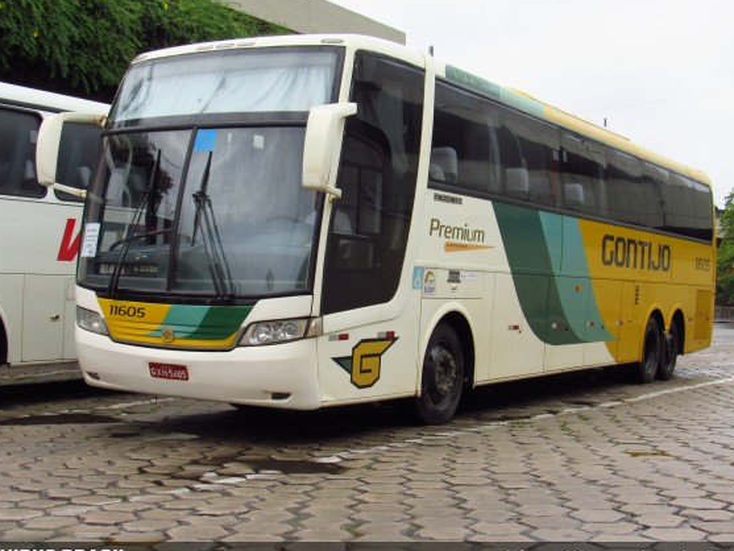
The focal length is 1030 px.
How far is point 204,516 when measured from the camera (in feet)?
19.2

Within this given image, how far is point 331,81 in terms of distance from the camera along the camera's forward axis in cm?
840

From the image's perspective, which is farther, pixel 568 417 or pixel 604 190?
pixel 604 190

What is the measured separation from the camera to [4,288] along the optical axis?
10.2m

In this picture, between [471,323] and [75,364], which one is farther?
[75,364]

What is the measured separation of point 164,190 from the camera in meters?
8.47

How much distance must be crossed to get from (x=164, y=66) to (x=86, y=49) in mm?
8856

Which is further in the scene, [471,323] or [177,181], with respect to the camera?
[471,323]

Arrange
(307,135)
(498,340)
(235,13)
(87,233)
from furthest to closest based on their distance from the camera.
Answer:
(235,13) > (498,340) > (87,233) > (307,135)

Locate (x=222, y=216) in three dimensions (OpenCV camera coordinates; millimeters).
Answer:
(-1147, -464, 8167)

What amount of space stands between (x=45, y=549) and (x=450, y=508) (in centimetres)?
242

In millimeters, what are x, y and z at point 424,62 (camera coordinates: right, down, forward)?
(542, -1990, 9667)

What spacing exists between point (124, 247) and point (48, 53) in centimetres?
894

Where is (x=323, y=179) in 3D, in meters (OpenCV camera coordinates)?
(-0.32, -0.69, 7.51)

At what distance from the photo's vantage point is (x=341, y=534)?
5.54m

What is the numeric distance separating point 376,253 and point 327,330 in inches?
37.8

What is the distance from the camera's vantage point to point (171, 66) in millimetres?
9077

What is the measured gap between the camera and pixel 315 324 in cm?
803

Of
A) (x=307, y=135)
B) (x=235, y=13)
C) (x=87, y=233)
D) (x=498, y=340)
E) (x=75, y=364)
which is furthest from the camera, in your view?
(x=235, y=13)

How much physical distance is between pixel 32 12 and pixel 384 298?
9830 mm

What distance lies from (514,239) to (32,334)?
5223 mm

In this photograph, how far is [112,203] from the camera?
8.84 meters

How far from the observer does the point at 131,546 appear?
516cm
